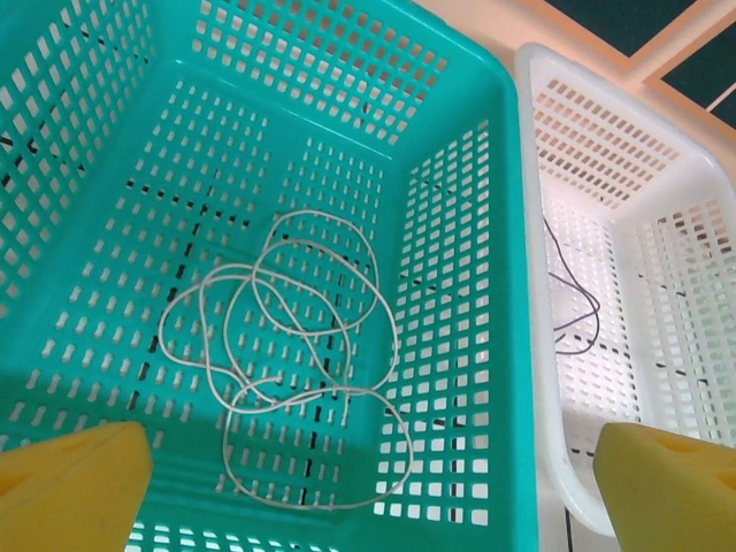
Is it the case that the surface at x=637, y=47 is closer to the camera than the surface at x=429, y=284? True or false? False
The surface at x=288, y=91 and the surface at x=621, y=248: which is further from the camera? The surface at x=621, y=248
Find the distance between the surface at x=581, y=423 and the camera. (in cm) 36.0 cm
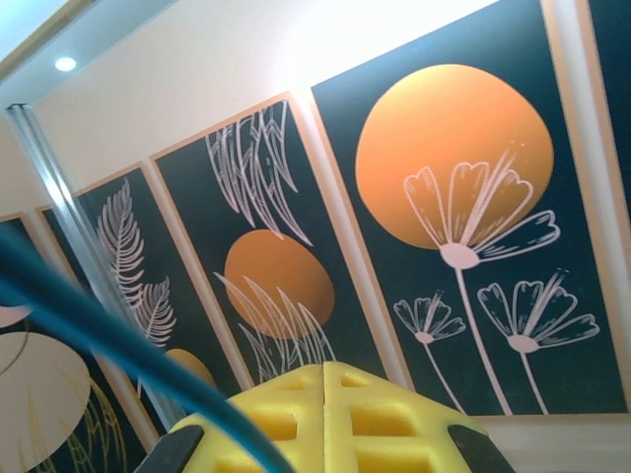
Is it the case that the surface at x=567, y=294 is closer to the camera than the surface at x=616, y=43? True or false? False
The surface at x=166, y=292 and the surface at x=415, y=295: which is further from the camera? The surface at x=166, y=292
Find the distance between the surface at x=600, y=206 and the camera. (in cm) 49.9 cm
